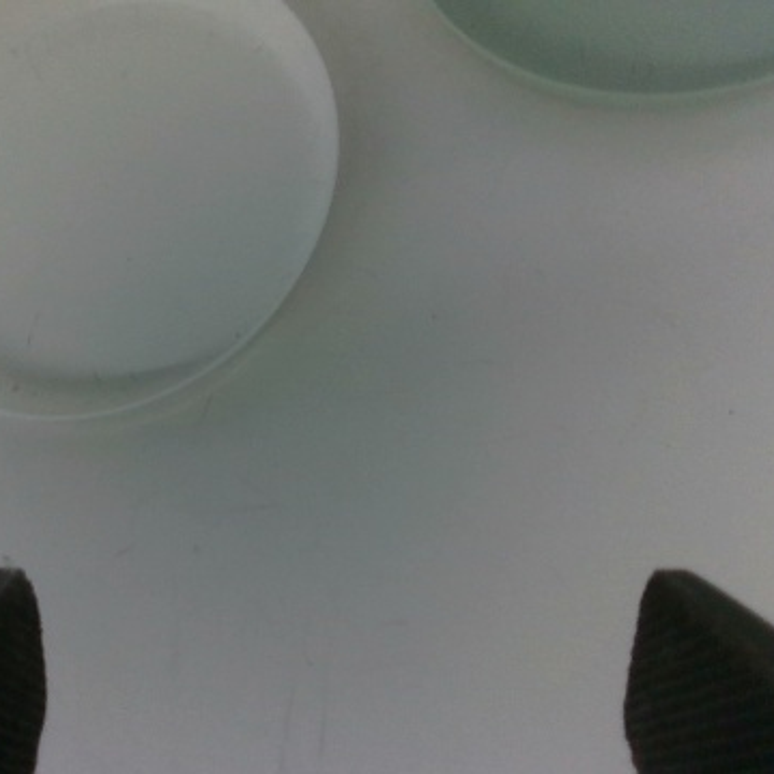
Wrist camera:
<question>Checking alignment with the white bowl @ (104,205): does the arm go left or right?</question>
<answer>left</answer>
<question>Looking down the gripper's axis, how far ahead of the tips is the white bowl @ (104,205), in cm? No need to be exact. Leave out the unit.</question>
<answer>27</answer>
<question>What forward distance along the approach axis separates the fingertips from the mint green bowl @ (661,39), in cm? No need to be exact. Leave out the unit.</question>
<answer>26</answer>
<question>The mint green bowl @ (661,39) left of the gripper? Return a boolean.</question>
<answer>False</answer>
